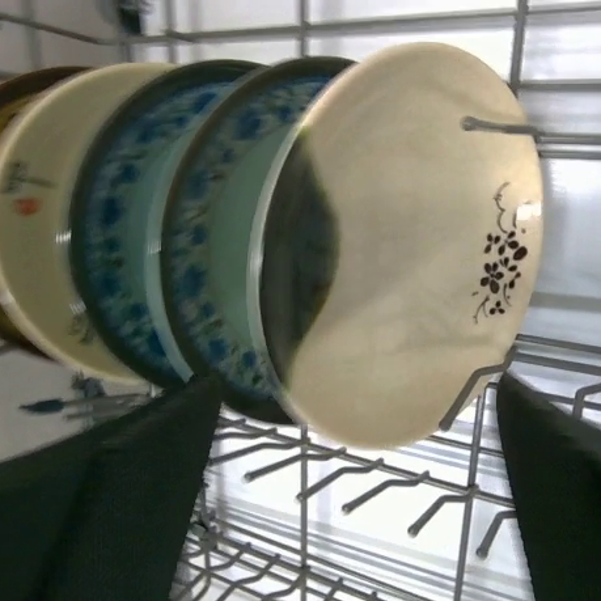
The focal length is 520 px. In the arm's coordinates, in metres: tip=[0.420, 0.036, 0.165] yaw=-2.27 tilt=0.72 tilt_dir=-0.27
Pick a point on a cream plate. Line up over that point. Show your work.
Cream plate: pixel (37, 157)
Going straight down, the gripper lands at: (424, 319)
Gap right in the picture ≈ -0.149 m
Gap up in the picture ≈ 0.065 m
Picture right, in the arm's axes = (cos(yaw), sin(yaw)) = (cos(-2.27), sin(-2.27)) = (-0.644, -0.765)
Picture up, in the arm's axes = (-sin(yaw), cos(yaw)) = (0.765, -0.644)
Move = gap right × picture right + gap up × picture up = -0.149 × (-0.644, -0.765) + 0.065 × (0.765, -0.644) = (0.146, 0.072) m
Goal = tip + move = (0.420, 0.036) + (0.146, 0.072) = (0.566, 0.108) m
Length of the move = √(0.146² + 0.072²) = 0.163 m
Already lined up (within 0.02 m)? 0.163 ≥ 0.02, so no
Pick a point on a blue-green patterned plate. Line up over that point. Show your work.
Blue-green patterned plate: pixel (232, 151)
Going straight down, the gripper lands at: (424, 319)
Gap right in the picture ≈ -0.060 m
Gap up in the picture ≈ 0.066 m
Picture right, in the arm's axes = (cos(yaw), sin(yaw)) = (cos(-2.27), sin(-2.27)) = (-0.644, -0.765)
Picture up, in the arm's axes = (-sin(yaw), cos(yaw)) = (0.765, -0.644)
Move = gap right × picture right + gap up × picture up = -0.060 × (-0.644, -0.765) + 0.066 × (0.765, -0.644) = (0.089, 0.003) m
Goal = tip + move = (0.420, 0.036) + (0.089, 0.003) = (0.509, 0.039) m
Length of the move = √(0.089² + 0.003²) = 0.089 m
Already lined up (within 0.02 m)? 0.089 ≥ 0.02, so no
